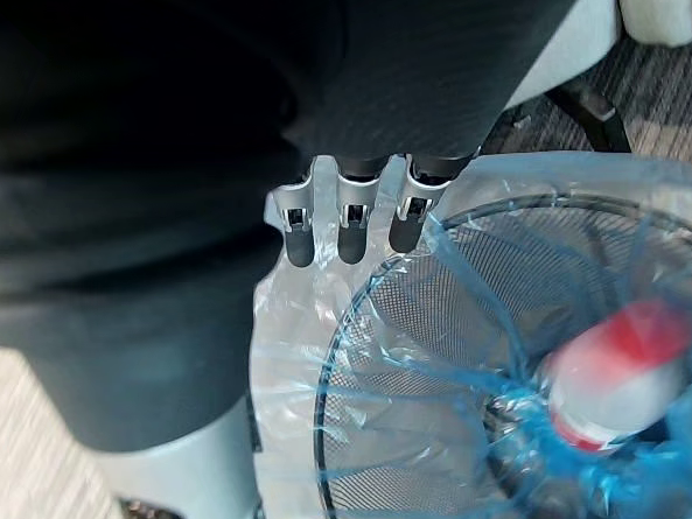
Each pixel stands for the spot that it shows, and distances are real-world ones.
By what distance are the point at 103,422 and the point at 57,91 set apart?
55mm

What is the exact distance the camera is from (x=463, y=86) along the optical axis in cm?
6.4

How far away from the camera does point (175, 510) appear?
73mm

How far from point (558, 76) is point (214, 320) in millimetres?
396

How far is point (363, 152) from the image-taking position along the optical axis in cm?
8.2

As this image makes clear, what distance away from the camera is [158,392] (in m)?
0.062

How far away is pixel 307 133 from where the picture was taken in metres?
0.065

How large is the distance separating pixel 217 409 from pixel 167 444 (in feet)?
0.037

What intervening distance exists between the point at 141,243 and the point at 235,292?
0.055ft

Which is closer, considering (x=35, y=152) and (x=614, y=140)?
(x=35, y=152)

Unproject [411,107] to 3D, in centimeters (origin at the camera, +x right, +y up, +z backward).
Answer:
(1.3, 2.9, -7.1)

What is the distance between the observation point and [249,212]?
6.1 centimetres

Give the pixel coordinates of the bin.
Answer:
(410, 380)

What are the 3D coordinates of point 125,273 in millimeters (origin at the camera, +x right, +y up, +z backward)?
(-32, -2, -50)

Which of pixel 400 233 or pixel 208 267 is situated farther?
pixel 400 233

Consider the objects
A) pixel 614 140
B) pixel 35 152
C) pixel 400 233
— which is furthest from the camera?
pixel 614 140

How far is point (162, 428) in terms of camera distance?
67 mm

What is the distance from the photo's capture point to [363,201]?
15.2 cm
